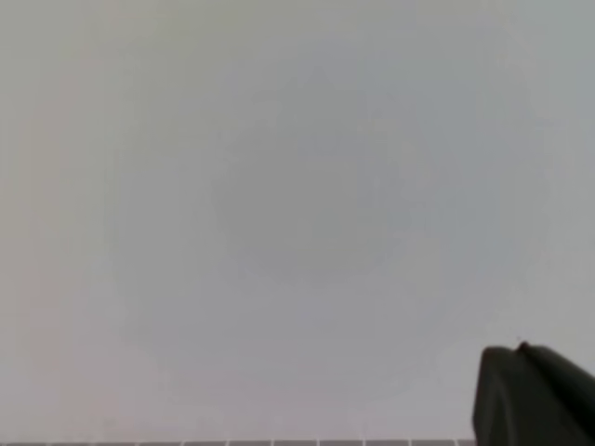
What's the range from the camera to point <584, 70> in millimeters?
Answer: It's about 316 mm away.
Depth reading at point <312, 16> in millimeters?
Answer: Roughly 314 mm from the viewpoint.
how far away is point <409, 19> from point <531, 24>
Report lengths in millimeters.
Answer: 66 mm or so.
What's the depth of point <342, 17> in this frame in millimeters?
Answer: Approximately 313 mm.
How far is point <486, 18> from me, looking through this camera in millimeters?
Answer: It's roughly 311 mm from the lens.
How far into the scene is point <409, 19>, counting from the camera in millimeters?
Answer: Its depth is about 313 mm.
How far is point <531, 24> from where the picture was taken in millimeters?
Answer: It's roughly 310 mm from the lens.
